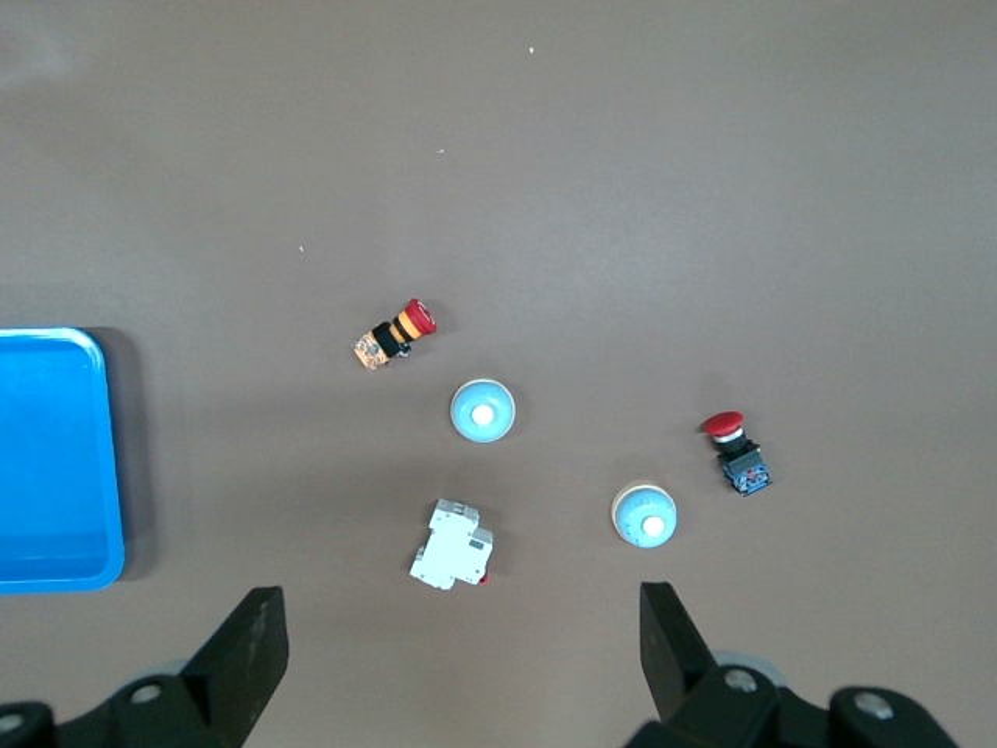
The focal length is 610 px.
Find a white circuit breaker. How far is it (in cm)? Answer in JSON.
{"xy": [452, 544], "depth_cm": 58.6}
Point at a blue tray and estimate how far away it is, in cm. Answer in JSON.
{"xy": [55, 462], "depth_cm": 61.3}
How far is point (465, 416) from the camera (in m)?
0.574
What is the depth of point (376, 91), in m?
0.575
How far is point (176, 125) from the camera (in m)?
0.579
